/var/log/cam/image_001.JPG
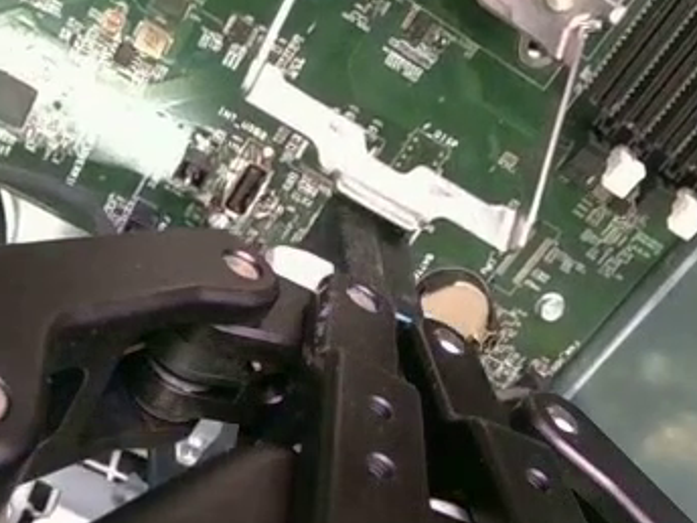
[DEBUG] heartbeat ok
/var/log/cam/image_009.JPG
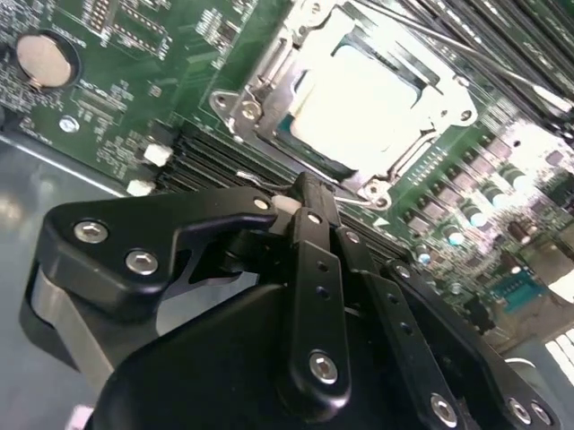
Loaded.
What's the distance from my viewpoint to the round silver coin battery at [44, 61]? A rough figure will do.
14 cm.
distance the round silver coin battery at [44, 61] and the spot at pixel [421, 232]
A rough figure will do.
20 cm.
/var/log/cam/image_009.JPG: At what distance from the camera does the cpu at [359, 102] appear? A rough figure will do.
15 cm.
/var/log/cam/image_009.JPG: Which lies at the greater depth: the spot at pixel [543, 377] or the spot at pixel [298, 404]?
The spot at pixel [543, 377].
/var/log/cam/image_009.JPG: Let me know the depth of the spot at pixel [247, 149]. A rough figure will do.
17 cm.
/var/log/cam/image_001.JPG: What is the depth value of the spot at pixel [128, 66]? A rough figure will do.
19 cm.
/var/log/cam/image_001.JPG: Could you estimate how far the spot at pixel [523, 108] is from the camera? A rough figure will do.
20 cm.
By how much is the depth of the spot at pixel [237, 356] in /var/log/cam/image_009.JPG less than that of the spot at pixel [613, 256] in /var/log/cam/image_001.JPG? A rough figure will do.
15 cm.
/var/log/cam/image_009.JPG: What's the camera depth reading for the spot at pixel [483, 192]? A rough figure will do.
18 cm.
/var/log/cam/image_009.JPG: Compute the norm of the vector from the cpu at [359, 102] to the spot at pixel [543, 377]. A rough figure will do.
18 cm.
